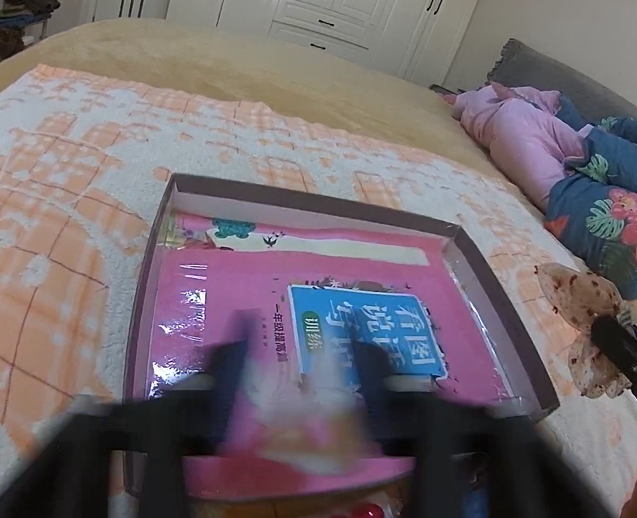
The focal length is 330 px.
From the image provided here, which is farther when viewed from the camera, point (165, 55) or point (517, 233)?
point (165, 55)

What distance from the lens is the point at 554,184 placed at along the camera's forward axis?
640mm

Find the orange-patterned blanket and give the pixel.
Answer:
(1, 274)

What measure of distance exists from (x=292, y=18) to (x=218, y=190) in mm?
2419

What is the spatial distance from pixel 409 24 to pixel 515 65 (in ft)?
3.327

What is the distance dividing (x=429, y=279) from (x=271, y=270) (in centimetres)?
16.0

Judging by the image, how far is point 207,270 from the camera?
23.0cm

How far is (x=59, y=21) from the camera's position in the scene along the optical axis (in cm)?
151.4

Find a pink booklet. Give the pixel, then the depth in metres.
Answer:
(222, 296), 0.220 metres

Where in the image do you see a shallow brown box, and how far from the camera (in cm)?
(489, 292), 30.0 cm

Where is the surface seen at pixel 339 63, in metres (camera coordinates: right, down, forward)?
(0.095, -0.799, 1.201)

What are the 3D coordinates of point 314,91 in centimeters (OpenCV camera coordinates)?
(-0.6, -38.7, 70.3)

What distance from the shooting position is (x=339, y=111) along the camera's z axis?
2.100 ft

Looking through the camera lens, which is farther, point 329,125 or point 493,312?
point 329,125

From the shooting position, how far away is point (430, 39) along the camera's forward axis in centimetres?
221.7

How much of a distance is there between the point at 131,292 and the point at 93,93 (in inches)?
15.00

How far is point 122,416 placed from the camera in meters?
0.067

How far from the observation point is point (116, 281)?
0.632ft

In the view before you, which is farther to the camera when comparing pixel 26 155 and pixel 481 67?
pixel 481 67

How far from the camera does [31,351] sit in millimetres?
133
